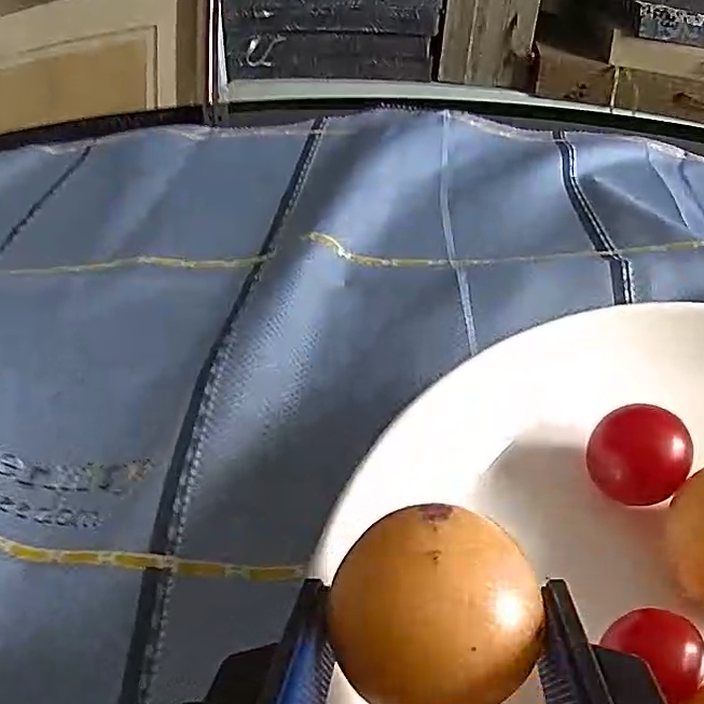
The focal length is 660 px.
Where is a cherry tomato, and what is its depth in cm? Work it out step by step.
Position in the image: (639, 447)
Edge pixels: (602, 491), (676, 417)
Apparent size = √((676 − 602)² + (491 − 417)²) = 105 px
True size ≈ 3.1 cm
Distance from the camera = focal length × true size ÷ apparent size = 660 × 3.1 ÷ 105 = 19.5 cm
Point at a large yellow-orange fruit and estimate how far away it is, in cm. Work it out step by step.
Position in the image: (436, 598)
Edge pixels: (328, 613), (541, 613)
Apparent size = 541 − 328 = 213 px
True size ≈ 3.6 cm
Distance from the camera = focal length × true size ÷ apparent size = 660 × 3.6 ÷ 213 = 11.2 cm
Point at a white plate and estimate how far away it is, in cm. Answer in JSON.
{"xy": [496, 438], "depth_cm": 19.3}
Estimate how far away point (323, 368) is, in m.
0.243
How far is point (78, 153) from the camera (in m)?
0.384
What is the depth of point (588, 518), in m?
0.191
